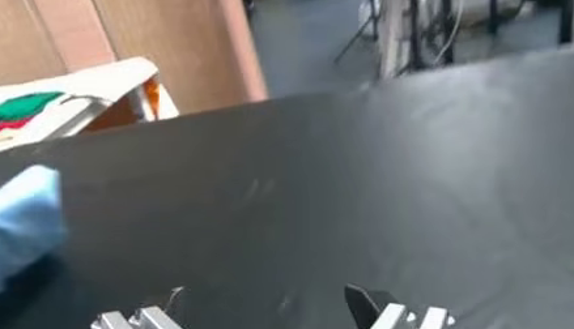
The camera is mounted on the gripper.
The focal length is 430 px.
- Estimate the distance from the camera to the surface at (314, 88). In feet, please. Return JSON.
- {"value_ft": 10.3}
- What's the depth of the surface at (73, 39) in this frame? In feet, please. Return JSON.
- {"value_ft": 6.5}
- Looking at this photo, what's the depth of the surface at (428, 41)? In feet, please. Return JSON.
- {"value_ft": 7.5}
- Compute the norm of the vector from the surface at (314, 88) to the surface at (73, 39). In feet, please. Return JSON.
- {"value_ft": 5.4}
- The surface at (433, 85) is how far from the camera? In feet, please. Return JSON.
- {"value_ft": 1.8}
